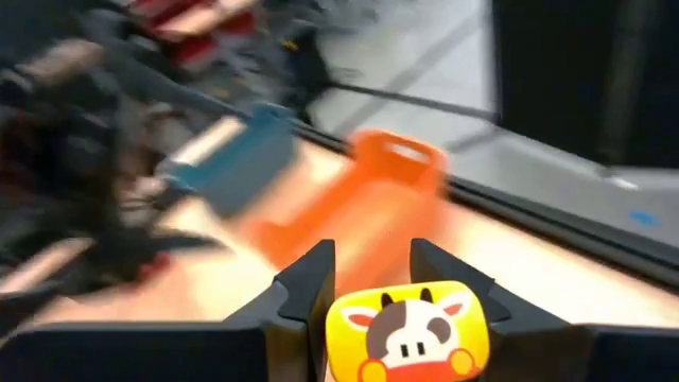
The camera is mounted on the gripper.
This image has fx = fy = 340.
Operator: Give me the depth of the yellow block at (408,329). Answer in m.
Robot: Roughly 0.056 m
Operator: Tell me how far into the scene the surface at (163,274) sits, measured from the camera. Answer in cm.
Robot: Roughly 50.8 cm
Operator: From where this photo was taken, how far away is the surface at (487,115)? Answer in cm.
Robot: Roughly 179.2 cm
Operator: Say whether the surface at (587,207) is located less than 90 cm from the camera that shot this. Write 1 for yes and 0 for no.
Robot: 0
